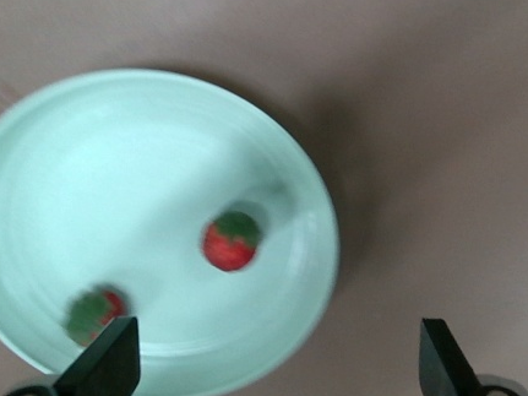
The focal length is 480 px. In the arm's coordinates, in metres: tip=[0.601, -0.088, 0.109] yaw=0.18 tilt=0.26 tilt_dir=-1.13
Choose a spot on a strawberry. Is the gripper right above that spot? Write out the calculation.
Strawberry: at (232, 236)
Spot straight below the gripper: (279, 196)
Offset right in the picture ≈ -0.026 m
Offset up in the picture ≈ -0.013 m
Picture right, in the arm's axes = (cos(yaw), sin(yaw)) = (cos(0.18), sin(0.18)) = (0.984, 0.179)
Picture up, in the arm's axes = (-sin(yaw), cos(yaw)) = (-0.179, 0.984)
Move = offset right · picture right + offset up · picture up = -0.026 · (0.984, 0.179) + (-0.013) · (-0.179, 0.984) = (-0.023, -0.017) m
Goal = tip + move = (0.601, -0.088) + (-0.023, -0.017) = (0.578, -0.105) m
Distance to move = √((-0.023)² + (-0.017)²) = 0.029 m
Lined up (within 0.02 m)? 0.029 ≥ 0.02, so no
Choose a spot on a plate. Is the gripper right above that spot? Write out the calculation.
Plate: at (93, 185)
Spot straight below the gripper: (279, 196)
Offset right in the picture ≈ -0.102 m
Offset up in the picture ≈ 0.009 m
Picture right, in the arm's axes = (cos(yaw), sin(yaw)) = (cos(0.18), sin(0.18)) = (0.984, 0.179)
Picture up, in the arm's axes = (-sin(yaw), cos(yaw)) = (-0.179, 0.984)
Move = offset right · picture right + offset up · picture up = -0.102 · (0.984, 0.179) + 0.009 · (-0.179, 0.984) = (-0.102, -0.009) m
Goal = tip + move = (0.601, -0.088) + (-0.102, -0.009) = (0.499, -0.097) m
Distance to move = √((-0.102)² + (-0.009)²) = 0.102 m
Lined up (within 0.02 m)? 0.102 ≥ 0.02, so no
